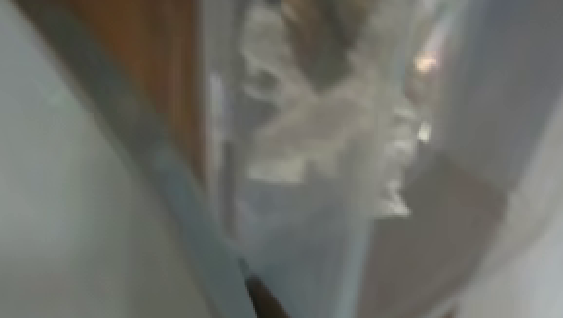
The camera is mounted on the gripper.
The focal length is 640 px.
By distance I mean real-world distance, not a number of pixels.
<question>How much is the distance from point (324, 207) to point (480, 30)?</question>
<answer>around 13.2 centimetres</answer>
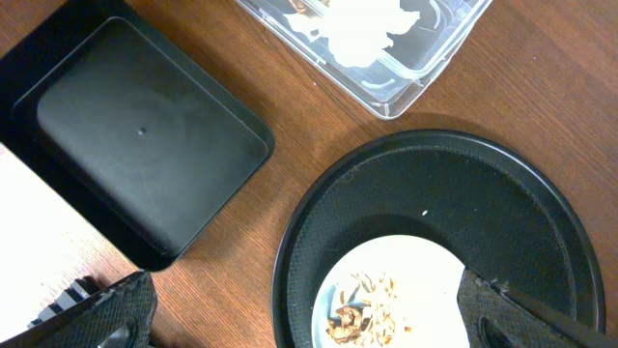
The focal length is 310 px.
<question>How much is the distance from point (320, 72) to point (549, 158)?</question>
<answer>around 30.4 centimetres</answer>
